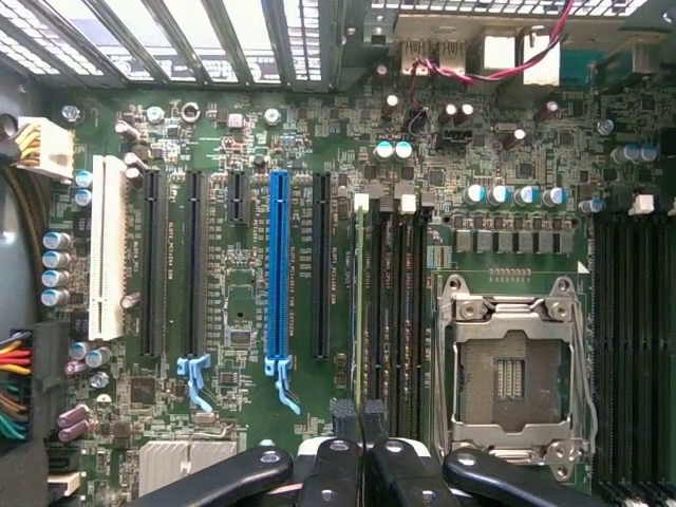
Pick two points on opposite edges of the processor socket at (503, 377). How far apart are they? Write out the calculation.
Actual size ≈ 7.1 cm
Edge pixels: (449, 381), (585, 372)
Size in the image = sqrt((585 - 449)^2 + (381 - 372)^2) = 136 px
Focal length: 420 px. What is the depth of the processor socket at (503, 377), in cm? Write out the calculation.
Distance = focal length * actual size / size in the image = 420 * 7.1 / 136 = 21.9 cm
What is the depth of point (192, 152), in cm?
20.9
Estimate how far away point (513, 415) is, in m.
0.21
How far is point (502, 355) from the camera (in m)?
0.21
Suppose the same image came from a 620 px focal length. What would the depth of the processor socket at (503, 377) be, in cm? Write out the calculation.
Distance = focal length * actual size / size in the image = 620 * 7.1 / 136 = 32.4 cm
